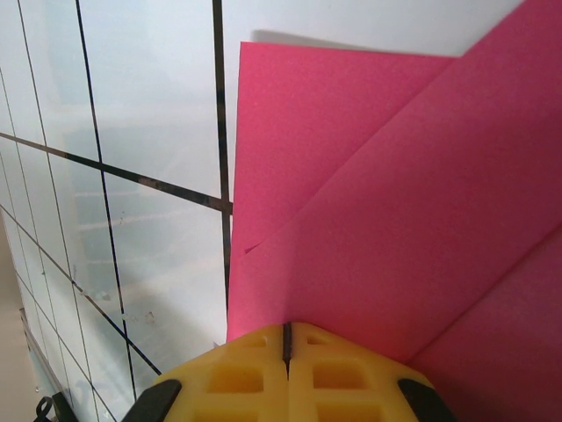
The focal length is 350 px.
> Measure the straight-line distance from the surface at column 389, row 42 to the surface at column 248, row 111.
Close to 38 mm.
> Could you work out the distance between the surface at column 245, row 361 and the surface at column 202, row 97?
73 mm or so.
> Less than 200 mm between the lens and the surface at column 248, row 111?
Yes
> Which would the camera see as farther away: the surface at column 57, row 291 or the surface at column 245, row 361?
I think the surface at column 57, row 291.
